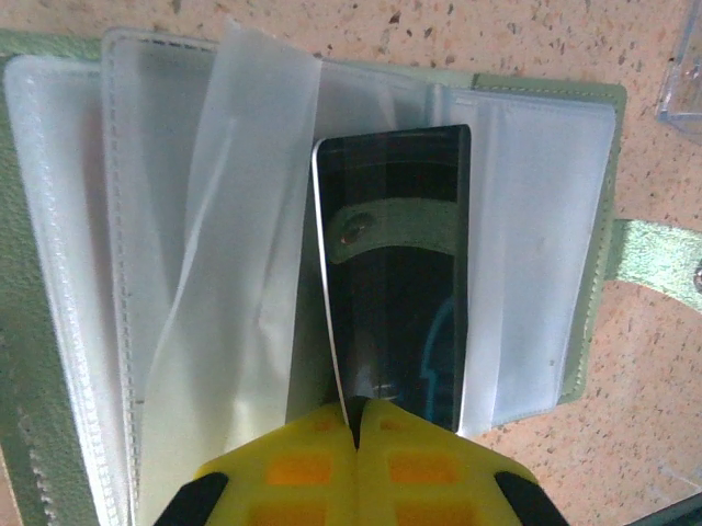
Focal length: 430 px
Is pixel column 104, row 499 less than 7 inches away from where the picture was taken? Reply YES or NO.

YES

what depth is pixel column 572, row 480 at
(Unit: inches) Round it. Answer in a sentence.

I'd estimate 7 inches.

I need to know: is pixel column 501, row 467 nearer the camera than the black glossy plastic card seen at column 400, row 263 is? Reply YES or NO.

YES

